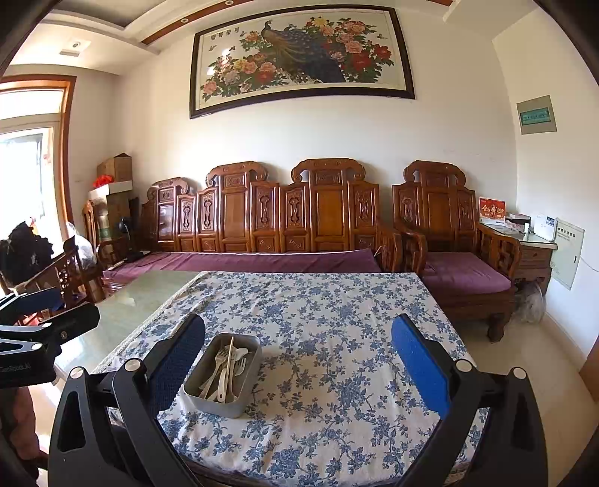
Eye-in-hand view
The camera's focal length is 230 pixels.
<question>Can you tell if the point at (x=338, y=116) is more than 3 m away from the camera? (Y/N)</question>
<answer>N</answer>
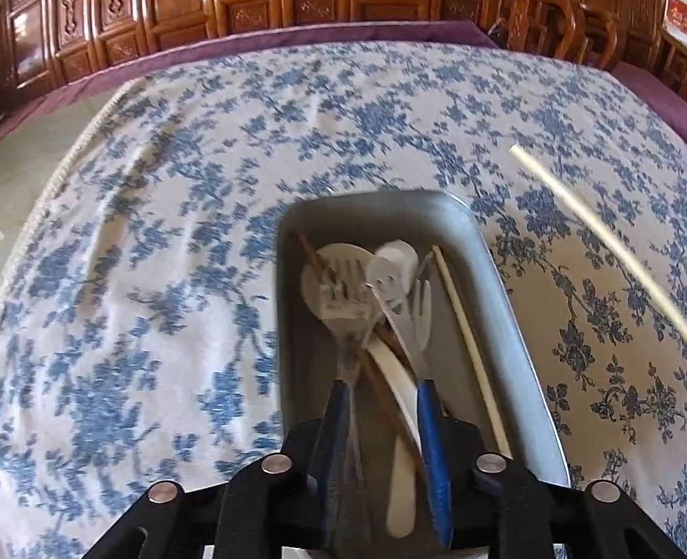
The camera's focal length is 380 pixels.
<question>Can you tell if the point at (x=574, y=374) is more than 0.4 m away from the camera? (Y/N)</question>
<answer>N</answer>
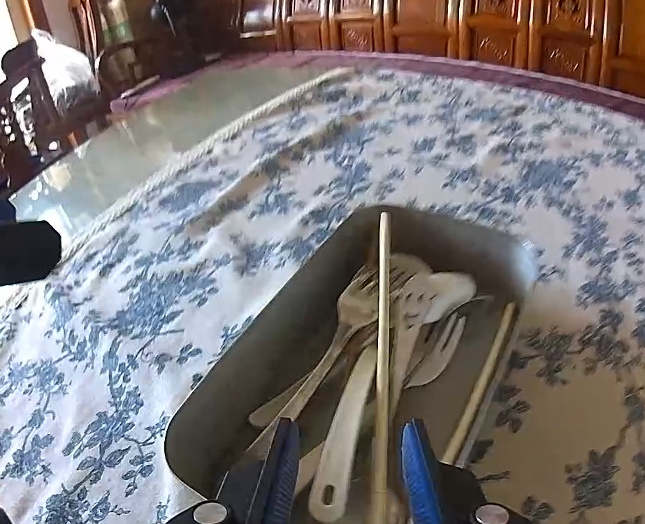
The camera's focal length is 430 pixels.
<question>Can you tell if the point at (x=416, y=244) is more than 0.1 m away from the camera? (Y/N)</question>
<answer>Y</answer>
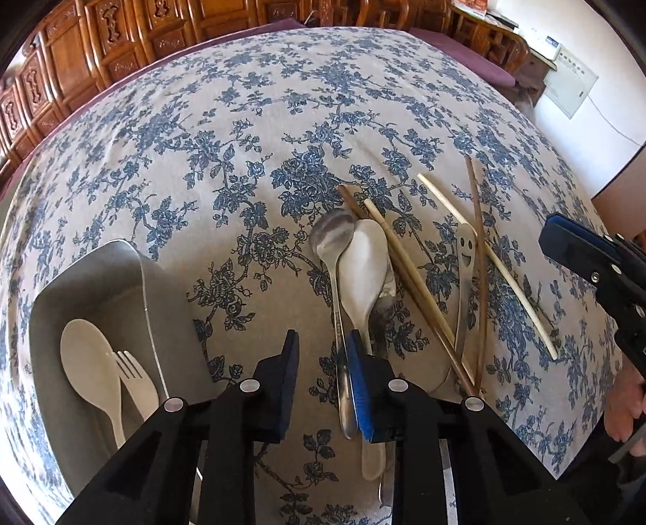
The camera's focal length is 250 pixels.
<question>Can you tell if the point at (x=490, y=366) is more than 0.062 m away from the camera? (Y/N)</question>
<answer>Y</answer>
